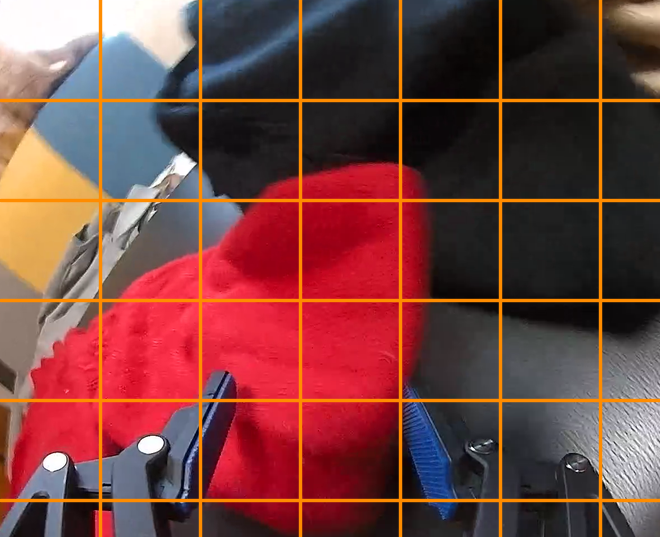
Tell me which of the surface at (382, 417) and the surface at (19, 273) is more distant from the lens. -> the surface at (19, 273)
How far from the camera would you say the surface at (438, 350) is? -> around 126 mm
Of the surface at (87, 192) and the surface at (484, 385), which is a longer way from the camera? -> the surface at (87, 192)
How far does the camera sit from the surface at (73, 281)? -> around 719 mm
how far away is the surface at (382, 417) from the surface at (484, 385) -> around 44 mm
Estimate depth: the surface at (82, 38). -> around 625 mm
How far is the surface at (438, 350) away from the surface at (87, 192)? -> around 989 mm
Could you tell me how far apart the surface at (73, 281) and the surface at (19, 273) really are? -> around 271 mm
